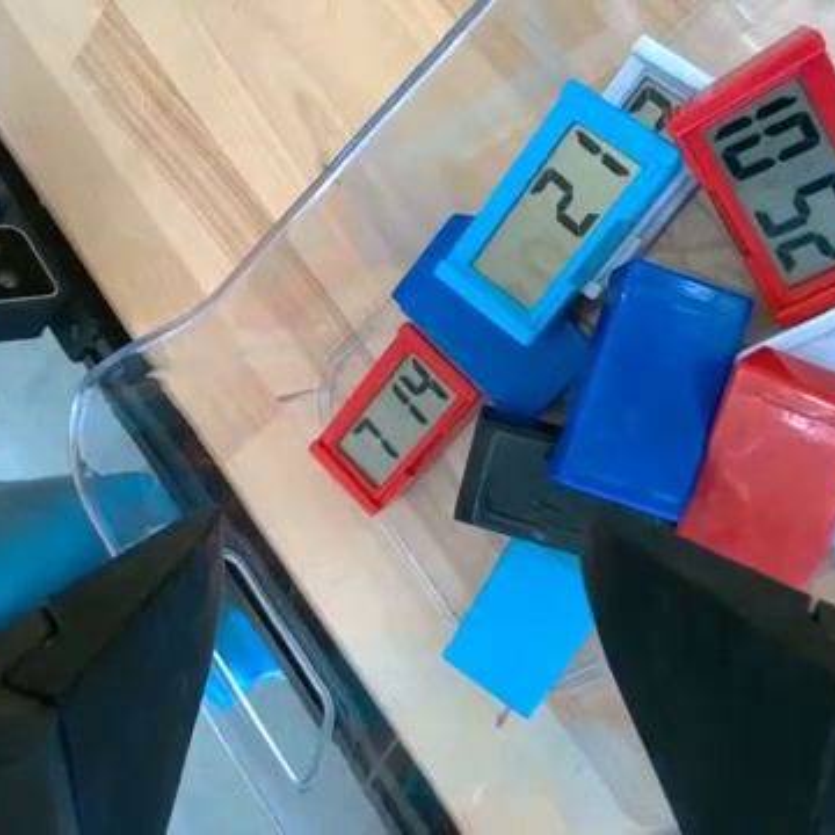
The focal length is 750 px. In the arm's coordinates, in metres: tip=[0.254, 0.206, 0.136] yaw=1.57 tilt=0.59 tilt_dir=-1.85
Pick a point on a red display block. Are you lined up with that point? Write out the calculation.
Red display block: pixel (803, 420)
Spot straight below the gripper: (601, 415)
Error right in the image ≈ 0.045 m
Error up in the image ≈ 0.002 m
Image right, in the arm's axes = (cos(yaw), sin(yaw)) = (cos(1.57), sin(1.57)) = (0.001, 1.000)
Image up, in the arm's axes = (-sin(yaw), cos(yaw)) = (-1.000, 0.001)
Move = error right · image right + error up · image up = 0.045 · (0.001, 1.000) + 0.002 · (-1.000, 0.001) = (-0.002, 0.045) m
Goal = tip + move = (0.254, 0.206) + (-0.002, 0.045) = (0.252, 0.251) m
Length of the move = √((-0.002)² + 0.045²) = 0.045 m
Lined up (within 0.02 m)? 0.045 ≥ 0.02, so no
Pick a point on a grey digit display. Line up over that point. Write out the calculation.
Grey digit display: pixel (799, 195)
Spot straight below the gripper: (601, 415)
Error right in the image ≈ 0.038 m
Error up in the image ≈ 0.055 m
Image right, in the arm's axes = (cos(yaw), sin(yaw)) = (cos(1.57), sin(1.57)) = (0.001, 1.000)
Image up, in the arm's axes = (-sin(yaw), cos(yaw)) = (-1.000, 0.001)
Move = error right · image right + error up · image up = 0.038 · (0.001, 1.000) + 0.055 · (-1.000, 0.001) = (-0.055, 0.038) m
Goal = tip + move = (0.254, 0.206) + (-0.055, 0.038) = (0.199, 0.244) m
Length of the move = √((-0.055)² + 0.038²) = 0.067 m
Already lined up (within 0.02 m)? 0.067 ≥ 0.02, so no
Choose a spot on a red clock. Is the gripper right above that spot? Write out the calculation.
Red clock: pixel (768, 131)
Spot straight below the gripper: (601, 415)
Error right in the image ≈ 0.031 m
Error up in the image ≈ 0.069 m
Image right, in the arm's axes = (cos(yaw), sin(yaw)) = (cos(1.57), sin(1.57)) = (0.001, 1.000)
Image up, in the arm's axes = (-sin(yaw), cos(yaw)) = (-1.000, 0.001)
Move = error right · image right + error up · image up = 0.031 · (0.001, 1.000) + 0.069 · (-1.000, 0.001) = (-0.069, 0.031) m
Goal = tip + move = (0.254, 0.206) + (-0.069, 0.031) = (0.185, 0.237) m
Length of the move = √((-0.069)² + 0.031²) = 0.076 m
Lined up (within 0.02 m)? 0.076 ≥ 0.02, so no
